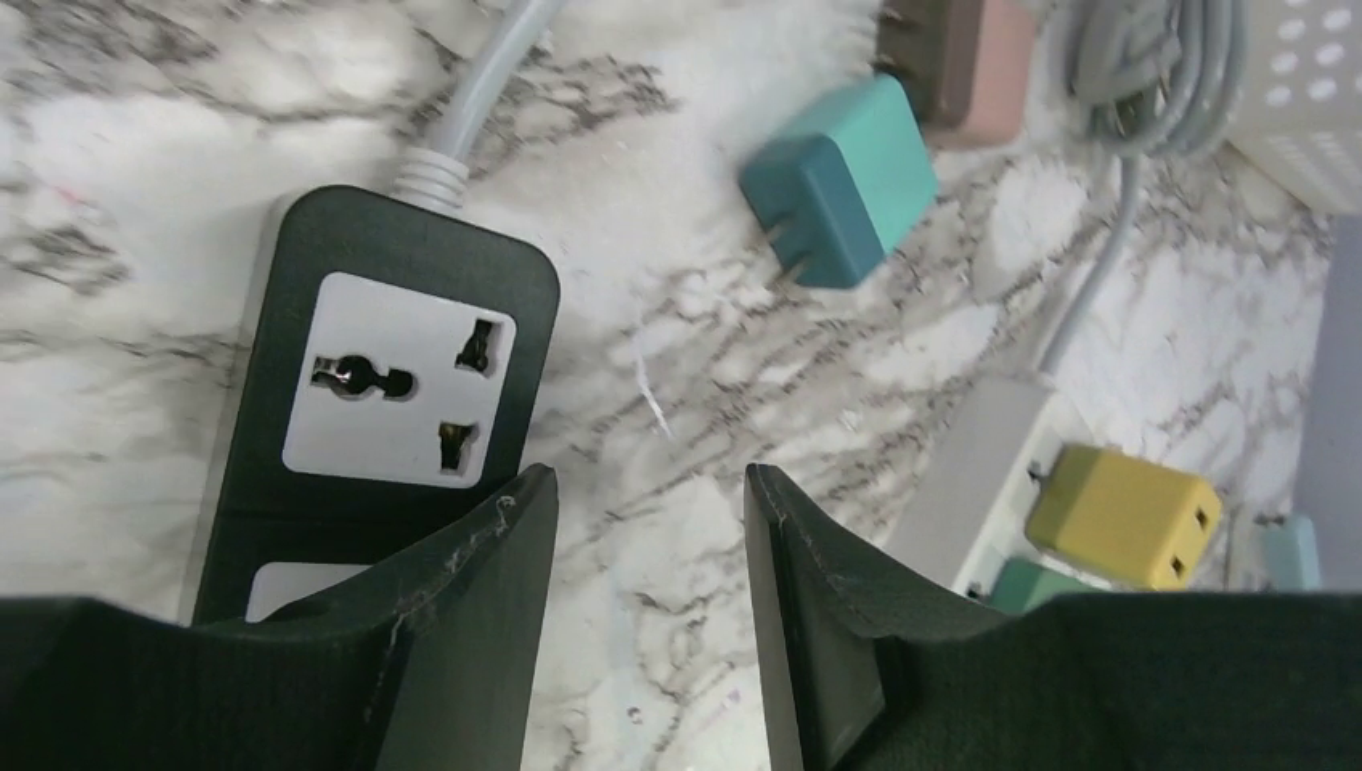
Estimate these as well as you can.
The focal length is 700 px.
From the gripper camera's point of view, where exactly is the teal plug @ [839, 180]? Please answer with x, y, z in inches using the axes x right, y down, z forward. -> 1.5, -2.1, 6.9
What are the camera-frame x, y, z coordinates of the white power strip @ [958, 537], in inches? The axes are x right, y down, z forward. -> 3.7, 1.9, 9.4
